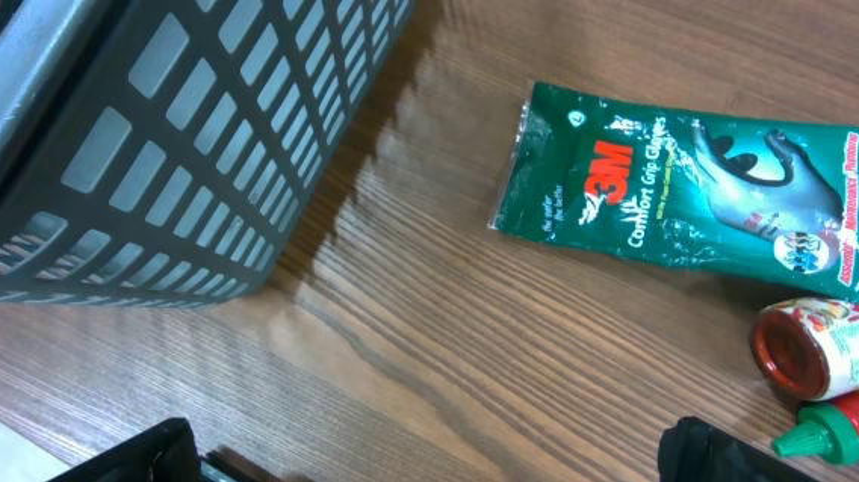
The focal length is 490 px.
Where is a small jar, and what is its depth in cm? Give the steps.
Location: (834, 346)
Edges: (835, 301), (835, 396)
Span in pixels = 396 − 301 = 95 px
Physical span ≈ 6.0 cm
Distance from the camera = focal length × physical span ÷ span in pixels = 490 × 6.0 ÷ 95 = 30.9 cm
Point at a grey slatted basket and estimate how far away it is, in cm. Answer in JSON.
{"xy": [141, 201], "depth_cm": 18.3}
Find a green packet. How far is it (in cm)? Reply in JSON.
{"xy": [773, 201], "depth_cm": 34.1}
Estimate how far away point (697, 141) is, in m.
0.369
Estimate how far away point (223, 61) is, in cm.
19.0
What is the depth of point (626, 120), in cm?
39.1
